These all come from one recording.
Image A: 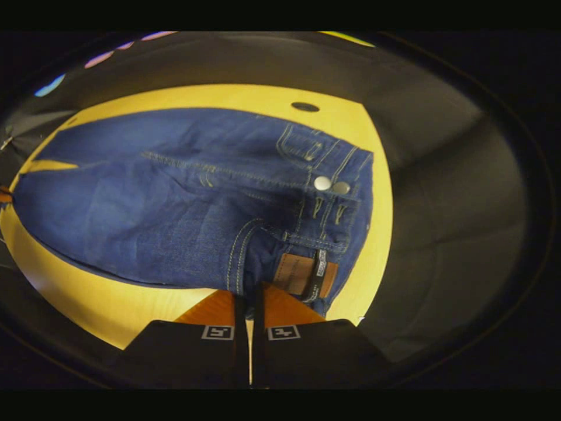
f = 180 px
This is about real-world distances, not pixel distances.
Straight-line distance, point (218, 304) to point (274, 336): 5 cm.
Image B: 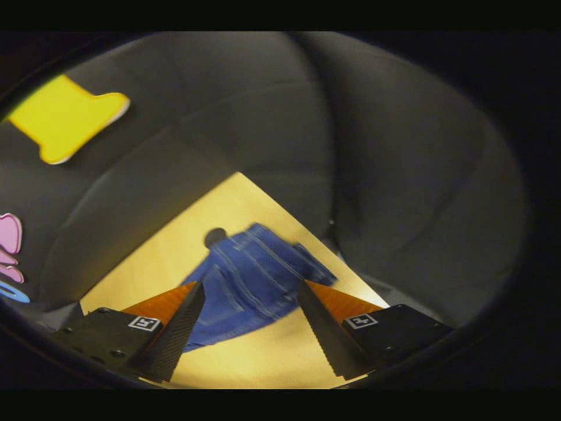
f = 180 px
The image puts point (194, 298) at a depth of 10 cm.
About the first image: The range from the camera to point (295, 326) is 7 cm.
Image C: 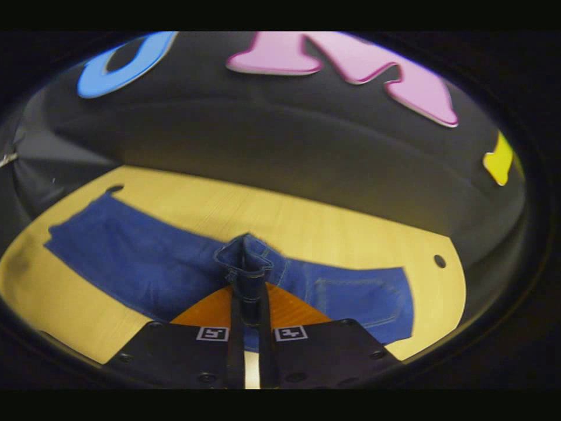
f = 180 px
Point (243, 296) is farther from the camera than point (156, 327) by 6 cm.
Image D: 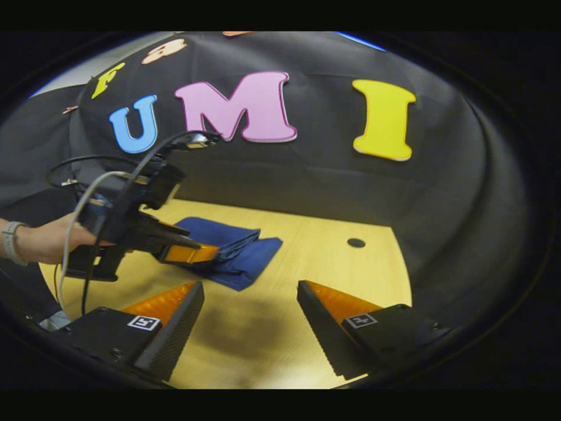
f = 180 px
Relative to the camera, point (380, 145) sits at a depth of 38 cm.
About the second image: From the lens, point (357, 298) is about 10 cm away.
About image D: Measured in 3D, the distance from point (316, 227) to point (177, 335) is 51 cm.
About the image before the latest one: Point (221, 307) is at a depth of 9 cm.
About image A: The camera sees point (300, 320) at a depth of 8 cm.
